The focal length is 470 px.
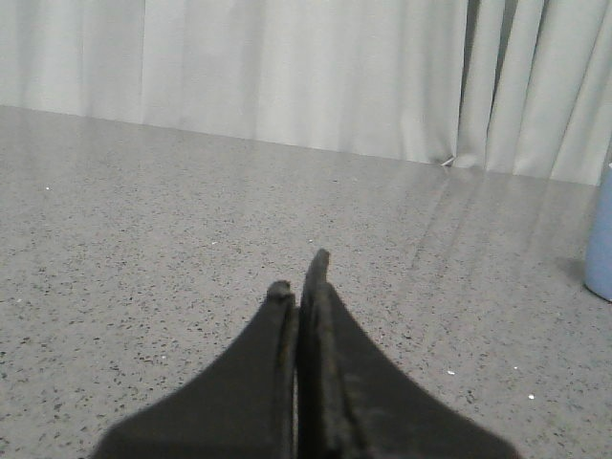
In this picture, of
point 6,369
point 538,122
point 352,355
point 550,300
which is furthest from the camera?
point 538,122

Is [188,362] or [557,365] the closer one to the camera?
[188,362]

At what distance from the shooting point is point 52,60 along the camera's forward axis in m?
0.73

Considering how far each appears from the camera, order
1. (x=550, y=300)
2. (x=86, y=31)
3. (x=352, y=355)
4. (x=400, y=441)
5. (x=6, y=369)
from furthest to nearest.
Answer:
(x=86, y=31)
(x=550, y=300)
(x=6, y=369)
(x=352, y=355)
(x=400, y=441)

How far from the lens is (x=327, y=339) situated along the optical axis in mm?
87

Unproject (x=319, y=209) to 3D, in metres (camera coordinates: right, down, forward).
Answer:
(0.014, 0.002, 0.507)

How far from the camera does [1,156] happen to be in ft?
1.72

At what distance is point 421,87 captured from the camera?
0.76 metres

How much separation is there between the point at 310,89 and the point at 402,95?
0.15m

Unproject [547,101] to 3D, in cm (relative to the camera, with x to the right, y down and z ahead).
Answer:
(39.8, -17.6, 78.3)

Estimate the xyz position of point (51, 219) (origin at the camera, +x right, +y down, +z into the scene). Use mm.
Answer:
(-210, 9, 388)

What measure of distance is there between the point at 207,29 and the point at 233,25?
4.1cm

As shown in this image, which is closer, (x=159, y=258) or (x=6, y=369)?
(x=6, y=369)

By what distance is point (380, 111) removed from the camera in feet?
2.55

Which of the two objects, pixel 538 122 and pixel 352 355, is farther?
pixel 538 122

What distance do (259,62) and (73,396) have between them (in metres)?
0.61

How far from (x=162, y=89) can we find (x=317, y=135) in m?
0.26

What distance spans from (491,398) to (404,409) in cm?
22.1

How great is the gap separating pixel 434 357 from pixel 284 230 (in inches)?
7.67

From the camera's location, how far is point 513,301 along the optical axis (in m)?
0.37

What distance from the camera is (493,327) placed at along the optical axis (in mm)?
325

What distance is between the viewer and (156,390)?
0.739 feet

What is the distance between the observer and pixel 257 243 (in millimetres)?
401
